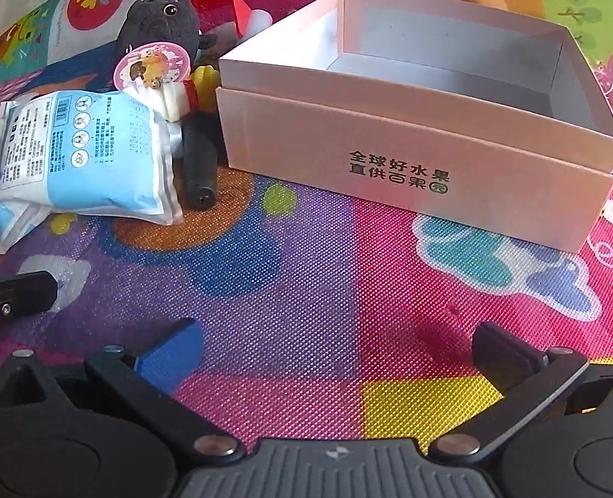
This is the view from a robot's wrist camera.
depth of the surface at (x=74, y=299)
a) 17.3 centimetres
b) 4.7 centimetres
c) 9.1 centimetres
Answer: a) 17.3 centimetres
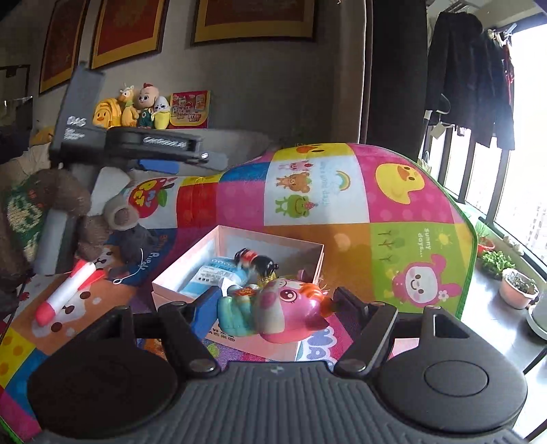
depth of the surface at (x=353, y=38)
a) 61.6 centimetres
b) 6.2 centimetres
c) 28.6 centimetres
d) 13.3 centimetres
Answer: a) 61.6 centimetres
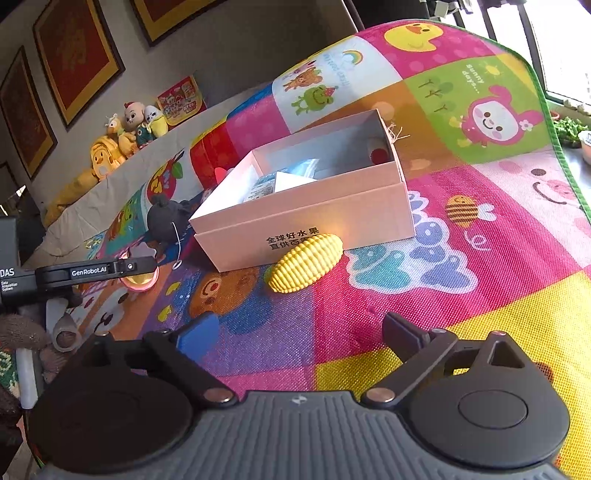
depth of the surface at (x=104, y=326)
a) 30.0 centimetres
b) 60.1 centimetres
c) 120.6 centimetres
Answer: a) 30.0 centimetres
